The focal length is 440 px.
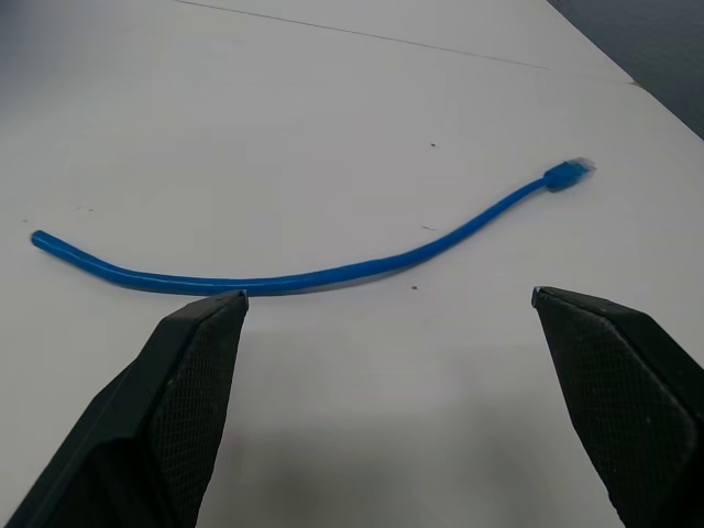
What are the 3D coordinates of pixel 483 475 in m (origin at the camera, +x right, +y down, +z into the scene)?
(0.035, 0.055, 0.111)

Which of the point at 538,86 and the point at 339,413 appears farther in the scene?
the point at 538,86

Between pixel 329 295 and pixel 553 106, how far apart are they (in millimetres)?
231

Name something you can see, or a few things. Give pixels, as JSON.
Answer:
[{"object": "thin light-blue flexible cable", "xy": [298, 276]}]

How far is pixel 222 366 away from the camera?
0.084 m

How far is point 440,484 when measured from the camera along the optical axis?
4.32 inches

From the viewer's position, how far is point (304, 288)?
14.1 cm

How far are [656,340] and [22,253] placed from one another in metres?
0.162

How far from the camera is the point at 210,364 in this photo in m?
0.077

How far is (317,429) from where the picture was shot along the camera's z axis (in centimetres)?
10.7

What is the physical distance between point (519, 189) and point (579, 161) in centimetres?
6.1

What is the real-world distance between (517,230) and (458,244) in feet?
0.107

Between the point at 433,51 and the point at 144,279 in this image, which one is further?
the point at 433,51

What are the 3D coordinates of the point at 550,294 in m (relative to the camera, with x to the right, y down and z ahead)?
(0.046, 0.007, 0.096)

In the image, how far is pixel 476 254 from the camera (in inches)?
6.72

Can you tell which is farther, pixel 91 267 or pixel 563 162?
pixel 563 162

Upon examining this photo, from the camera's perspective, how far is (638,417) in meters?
0.065

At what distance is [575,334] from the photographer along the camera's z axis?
83 millimetres
